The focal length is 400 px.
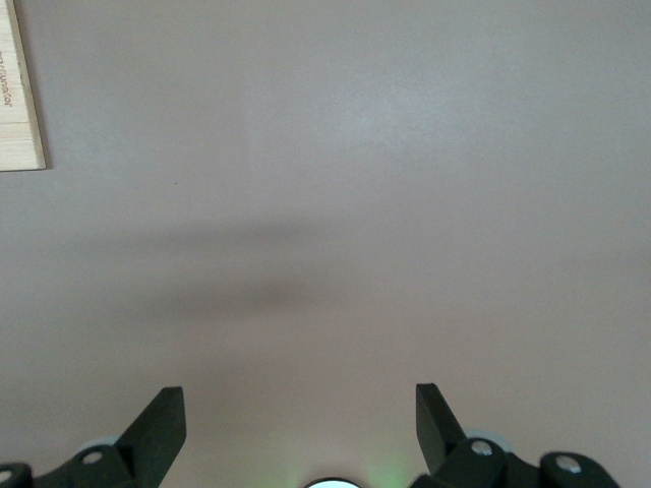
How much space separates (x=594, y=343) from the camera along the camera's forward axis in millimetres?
624

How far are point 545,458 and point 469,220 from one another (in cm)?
51.9

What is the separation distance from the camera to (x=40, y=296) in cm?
61.0

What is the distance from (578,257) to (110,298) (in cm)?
72.5

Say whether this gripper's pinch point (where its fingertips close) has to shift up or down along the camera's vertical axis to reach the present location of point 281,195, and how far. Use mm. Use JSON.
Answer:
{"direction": "up", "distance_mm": 133}

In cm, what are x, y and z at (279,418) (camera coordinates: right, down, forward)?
(-8.1, 28.8, 65.4)

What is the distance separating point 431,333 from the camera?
2.040ft

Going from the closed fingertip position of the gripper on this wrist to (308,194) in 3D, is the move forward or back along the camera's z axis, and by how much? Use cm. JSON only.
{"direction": "forward", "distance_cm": 41.3}

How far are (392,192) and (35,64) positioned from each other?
529mm

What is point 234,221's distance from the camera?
0.585m

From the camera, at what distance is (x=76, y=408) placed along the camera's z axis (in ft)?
2.133

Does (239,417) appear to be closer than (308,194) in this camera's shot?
No

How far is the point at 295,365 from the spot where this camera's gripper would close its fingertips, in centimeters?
49.0

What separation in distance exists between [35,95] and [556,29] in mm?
726

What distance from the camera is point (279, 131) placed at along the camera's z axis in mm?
559

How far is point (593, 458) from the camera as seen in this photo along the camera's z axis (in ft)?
2.191

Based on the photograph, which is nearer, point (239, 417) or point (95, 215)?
point (95, 215)

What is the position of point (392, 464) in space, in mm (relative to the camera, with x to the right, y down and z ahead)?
(110, 376, 672)

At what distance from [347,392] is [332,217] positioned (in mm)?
291

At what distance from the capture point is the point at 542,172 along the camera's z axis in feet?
1.869

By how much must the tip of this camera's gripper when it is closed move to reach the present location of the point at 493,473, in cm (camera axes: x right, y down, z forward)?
(5.1, -0.4, -6.9)

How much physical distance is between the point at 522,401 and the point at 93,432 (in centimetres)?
72.2

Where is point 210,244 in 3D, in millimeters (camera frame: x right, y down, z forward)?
(-178, -2, 593)

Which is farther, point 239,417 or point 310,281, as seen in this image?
point 239,417

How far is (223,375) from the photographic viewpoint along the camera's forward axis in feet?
2.092
